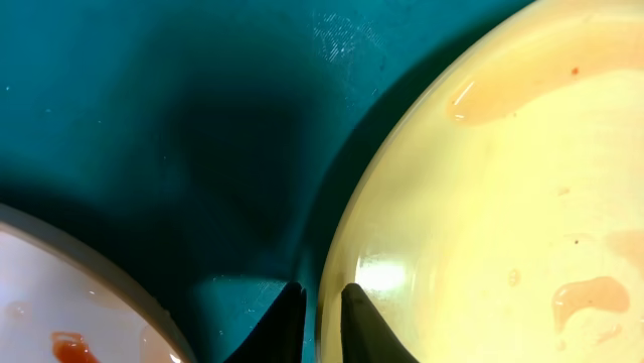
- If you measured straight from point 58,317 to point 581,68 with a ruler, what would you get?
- roughly 16 cm
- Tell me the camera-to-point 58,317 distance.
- roughly 9 cm
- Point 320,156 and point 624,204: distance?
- roughly 10 cm
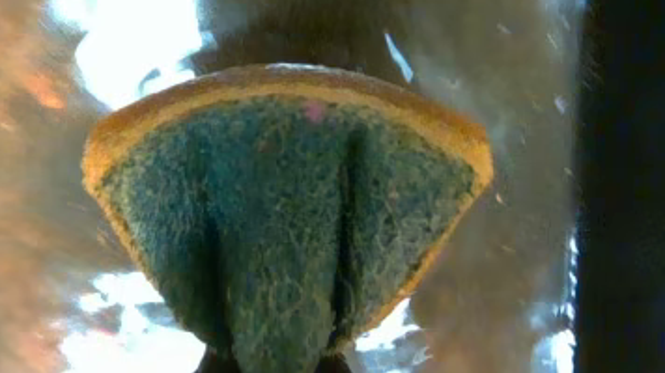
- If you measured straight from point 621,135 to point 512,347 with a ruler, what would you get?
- roughly 6 cm
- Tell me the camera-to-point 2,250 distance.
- roughly 15 cm
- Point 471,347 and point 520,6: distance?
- roughly 9 cm
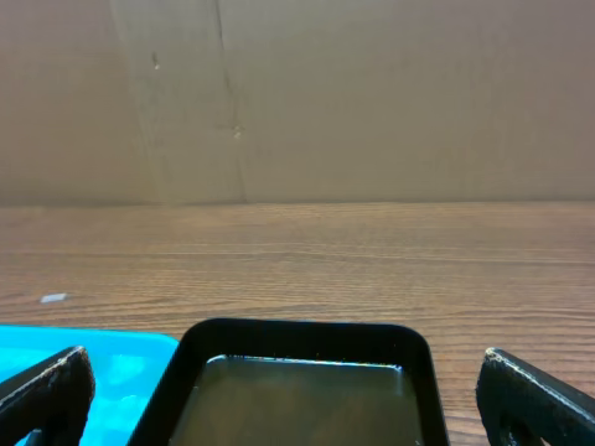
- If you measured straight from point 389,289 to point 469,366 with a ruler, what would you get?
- roughly 12 cm
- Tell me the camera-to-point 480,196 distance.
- roughly 61 cm
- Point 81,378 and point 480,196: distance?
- roughly 62 cm
